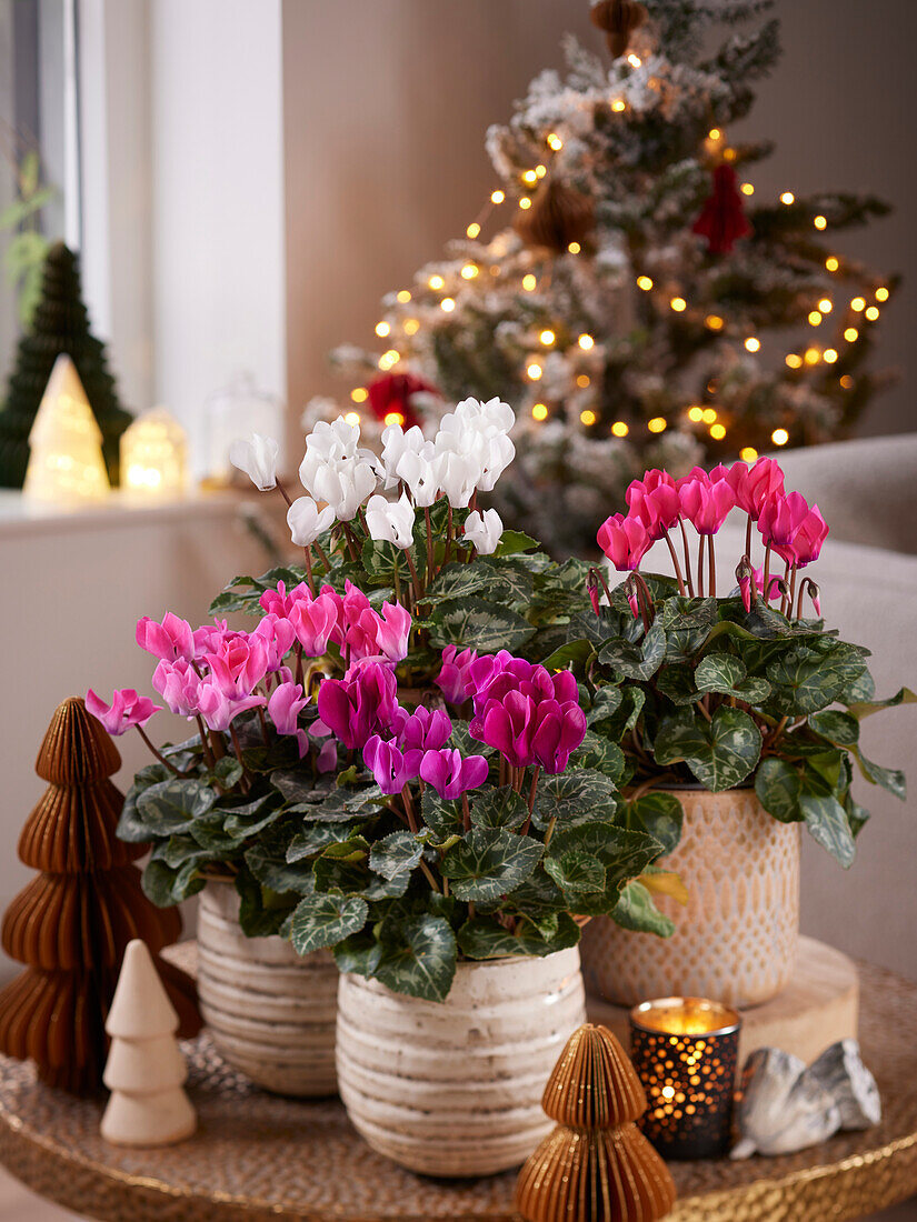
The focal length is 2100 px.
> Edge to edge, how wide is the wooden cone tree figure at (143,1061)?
It's about 1.7 in across.
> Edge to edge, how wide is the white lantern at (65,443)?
It's about 3.5 in across.
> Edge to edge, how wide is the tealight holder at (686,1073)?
It's about 2.1 in across.
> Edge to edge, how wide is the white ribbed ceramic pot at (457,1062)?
It's about 5.4 in across.
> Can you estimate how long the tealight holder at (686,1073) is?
I'd put the tealight holder at (686,1073) at 3.5 in.
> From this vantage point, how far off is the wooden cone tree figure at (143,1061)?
I'd say 46.1 in.
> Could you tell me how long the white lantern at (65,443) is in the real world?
It's 7.5 in long.
